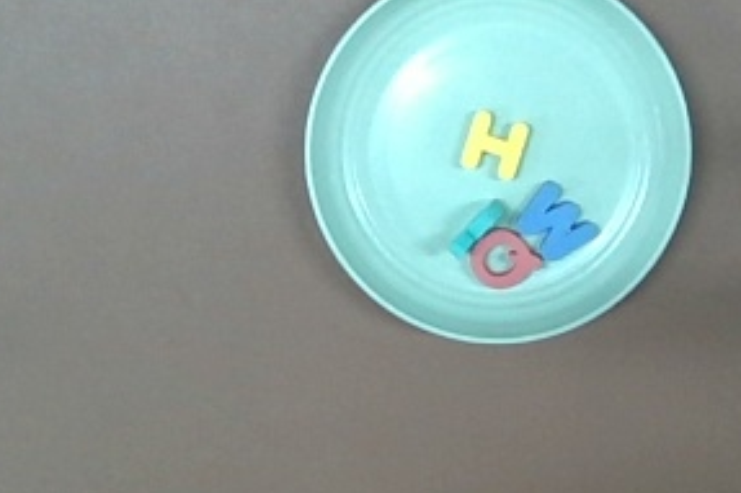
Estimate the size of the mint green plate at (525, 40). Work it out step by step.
Physical size ≈ 20.0 cm
Opposite edges: (362, 287), (634, 15)
Apparent size = √((634 - 362)² + (287 - 15)²) = 385 px
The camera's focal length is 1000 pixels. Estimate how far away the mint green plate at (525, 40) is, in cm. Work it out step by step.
Depth = focal length × physical size / apparent size = 1000 × 20.0 / 385 = 51.9 cm
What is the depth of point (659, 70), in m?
0.512
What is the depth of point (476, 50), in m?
0.529
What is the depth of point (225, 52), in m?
0.536
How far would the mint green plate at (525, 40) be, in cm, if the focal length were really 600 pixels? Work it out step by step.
Depth = focal length × physical size / apparent size = 600 × 20.0 / 385 = 31.2 cm
